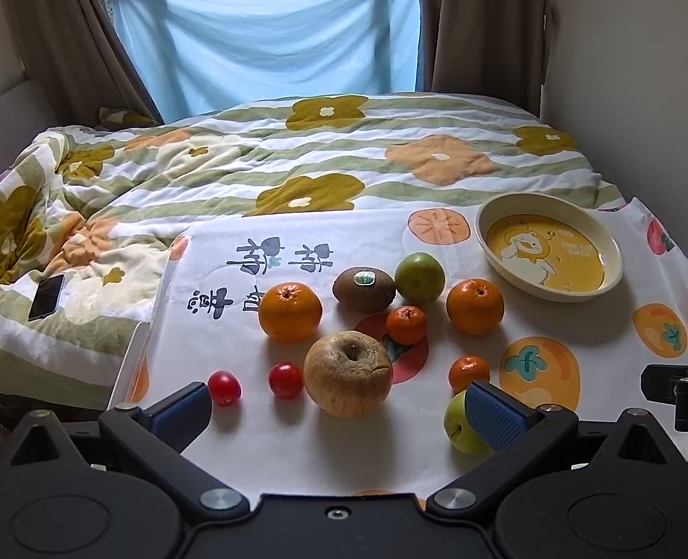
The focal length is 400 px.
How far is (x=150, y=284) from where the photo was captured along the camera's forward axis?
737 millimetres

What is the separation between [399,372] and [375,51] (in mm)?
1597

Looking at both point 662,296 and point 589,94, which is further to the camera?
point 589,94

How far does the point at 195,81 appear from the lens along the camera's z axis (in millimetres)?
1528

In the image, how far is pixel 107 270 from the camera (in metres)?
0.791

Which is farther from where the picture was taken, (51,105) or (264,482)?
(51,105)

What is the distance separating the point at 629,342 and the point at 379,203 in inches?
23.64

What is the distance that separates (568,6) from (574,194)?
2.844 feet

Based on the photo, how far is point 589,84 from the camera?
108.7 centimetres

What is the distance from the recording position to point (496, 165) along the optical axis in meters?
0.997

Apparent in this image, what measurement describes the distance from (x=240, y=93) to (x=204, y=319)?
4.917 ft

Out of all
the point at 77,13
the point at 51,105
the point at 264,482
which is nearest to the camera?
the point at 264,482

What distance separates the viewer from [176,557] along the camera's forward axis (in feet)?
0.145

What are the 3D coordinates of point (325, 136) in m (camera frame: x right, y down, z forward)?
(-0.054, -0.433, 1.152)

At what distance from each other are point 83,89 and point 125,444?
1.950 metres

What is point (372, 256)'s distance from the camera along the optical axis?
1.574ft

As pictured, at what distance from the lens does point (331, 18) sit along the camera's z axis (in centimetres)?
140.9

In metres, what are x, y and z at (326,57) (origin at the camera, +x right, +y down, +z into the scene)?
(-0.070, -0.962, 1.528)

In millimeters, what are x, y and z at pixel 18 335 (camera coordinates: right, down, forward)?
(-693, 111, 629)

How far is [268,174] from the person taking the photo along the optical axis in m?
1.033

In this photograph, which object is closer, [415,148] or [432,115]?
[415,148]

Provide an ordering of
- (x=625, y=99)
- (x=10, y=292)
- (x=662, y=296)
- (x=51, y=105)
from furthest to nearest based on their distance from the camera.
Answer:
(x=51, y=105), (x=625, y=99), (x=10, y=292), (x=662, y=296)

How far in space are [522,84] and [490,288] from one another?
4.957 ft
